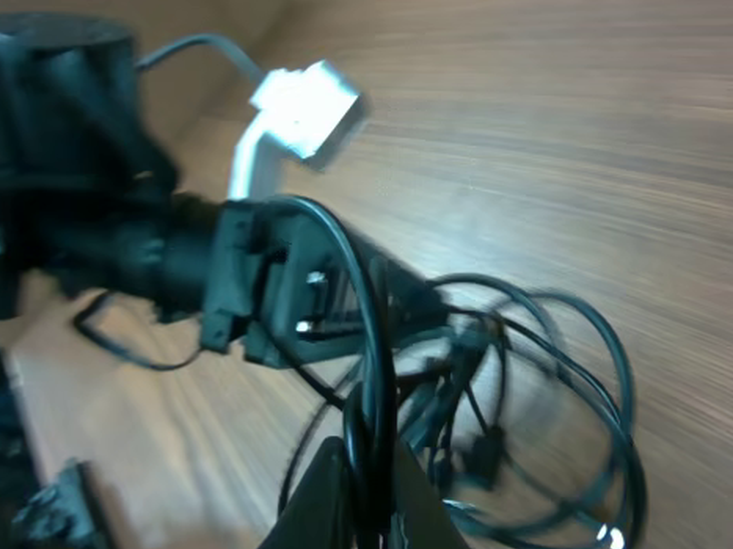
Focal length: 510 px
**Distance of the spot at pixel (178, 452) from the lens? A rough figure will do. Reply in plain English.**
The estimated depth of the spot at pixel (178, 452) from the camera is 49 cm.

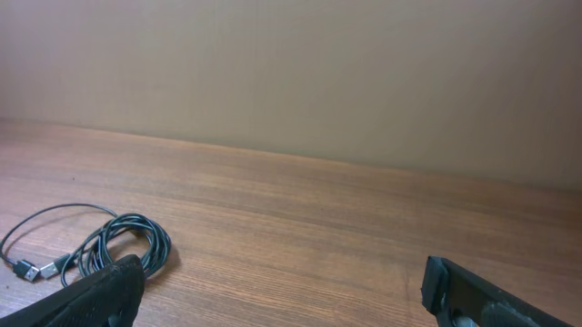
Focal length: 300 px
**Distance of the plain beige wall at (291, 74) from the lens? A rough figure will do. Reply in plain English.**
The estimated depth of the plain beige wall at (291, 74) from the camera is 59 cm.

